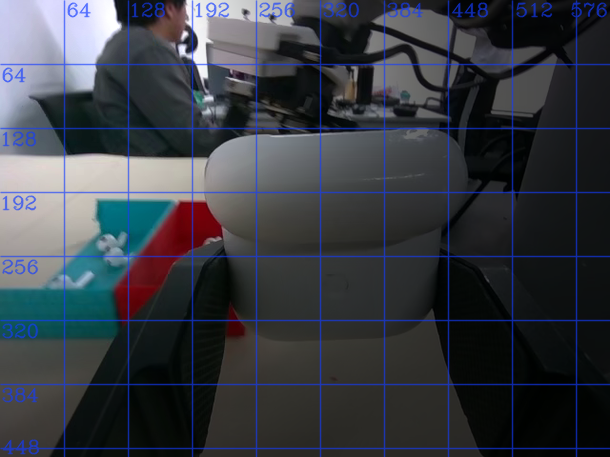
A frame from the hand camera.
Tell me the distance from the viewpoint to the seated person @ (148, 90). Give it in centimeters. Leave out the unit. 96.5
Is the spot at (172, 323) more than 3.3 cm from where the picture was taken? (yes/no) Yes.
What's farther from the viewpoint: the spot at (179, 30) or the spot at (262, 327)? spot at (179, 30)
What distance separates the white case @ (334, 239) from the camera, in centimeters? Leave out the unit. 7.7
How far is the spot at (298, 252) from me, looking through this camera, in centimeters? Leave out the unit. 8.1
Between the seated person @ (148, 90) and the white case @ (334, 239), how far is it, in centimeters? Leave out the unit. 104.0
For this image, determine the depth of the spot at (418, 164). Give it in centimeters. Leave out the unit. 7.3
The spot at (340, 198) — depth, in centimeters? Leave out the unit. 7.3
